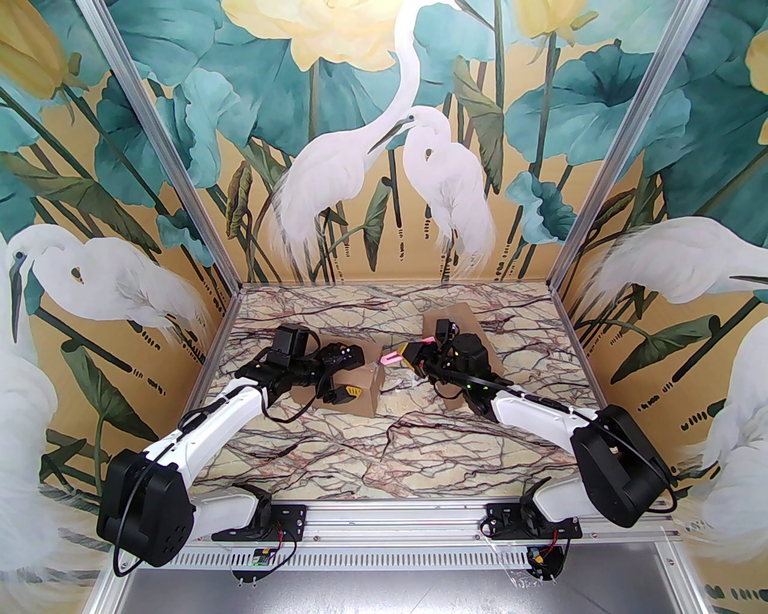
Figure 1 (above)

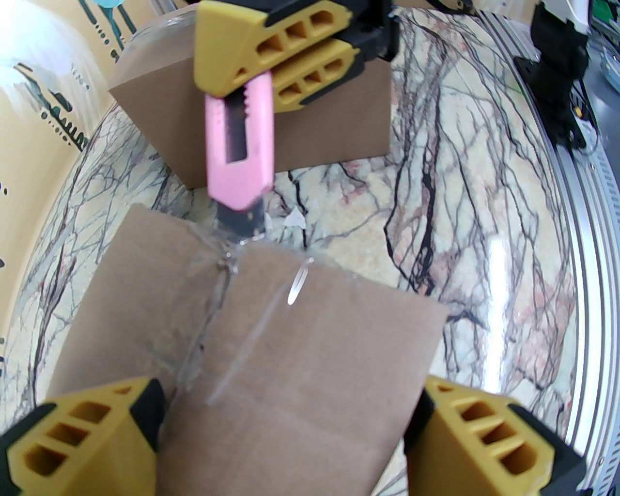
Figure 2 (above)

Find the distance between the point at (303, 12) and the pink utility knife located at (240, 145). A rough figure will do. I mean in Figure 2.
I get 6 cm.
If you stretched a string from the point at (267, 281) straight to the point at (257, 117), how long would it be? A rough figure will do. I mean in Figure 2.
Straight line: 6 cm.
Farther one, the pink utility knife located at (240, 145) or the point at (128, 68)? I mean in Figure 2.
The point at (128, 68), I'd say.
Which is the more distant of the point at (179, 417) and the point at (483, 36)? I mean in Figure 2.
The point at (483, 36) is deeper.
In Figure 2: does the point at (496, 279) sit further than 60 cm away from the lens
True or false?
False.
